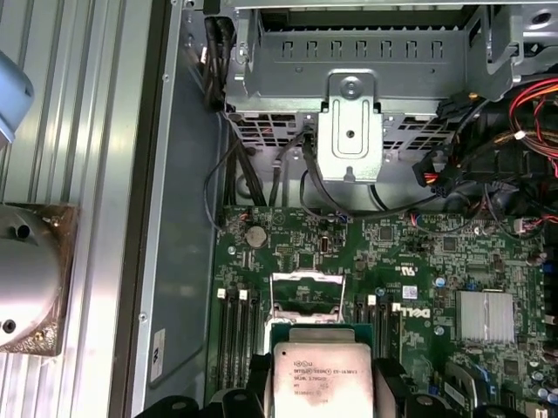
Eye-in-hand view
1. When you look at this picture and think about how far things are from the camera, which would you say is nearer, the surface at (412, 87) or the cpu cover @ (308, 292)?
It looks like the surface at (412, 87) is nearer.
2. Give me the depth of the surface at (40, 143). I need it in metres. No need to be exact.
It's about 0.39 metres away.
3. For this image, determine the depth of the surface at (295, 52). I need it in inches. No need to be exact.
I'd say 11 inches.
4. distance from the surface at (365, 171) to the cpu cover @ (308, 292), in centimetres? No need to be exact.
13 centimetres or so.
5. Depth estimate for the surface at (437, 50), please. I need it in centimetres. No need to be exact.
Roughly 26 centimetres.
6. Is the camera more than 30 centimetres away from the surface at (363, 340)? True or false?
False.
